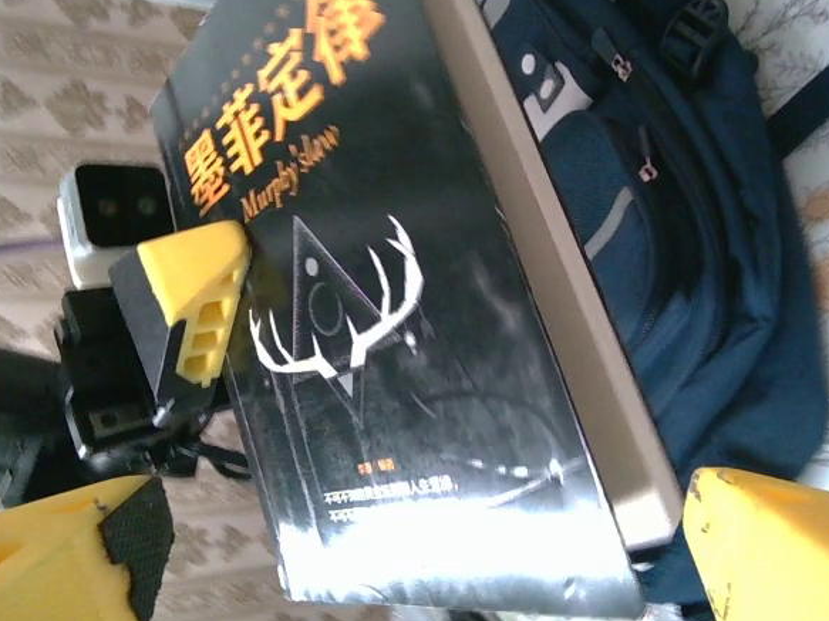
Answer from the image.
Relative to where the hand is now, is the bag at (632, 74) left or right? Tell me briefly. Hmm, right.
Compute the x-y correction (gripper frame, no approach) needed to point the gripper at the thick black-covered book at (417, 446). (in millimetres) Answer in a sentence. Shift 1 mm left and 35 mm down.
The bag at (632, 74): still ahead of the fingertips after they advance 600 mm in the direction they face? no
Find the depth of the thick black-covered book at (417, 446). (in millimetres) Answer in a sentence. It's 155 mm away.
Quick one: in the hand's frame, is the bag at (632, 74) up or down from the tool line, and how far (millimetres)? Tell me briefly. Target offset 48 mm up.
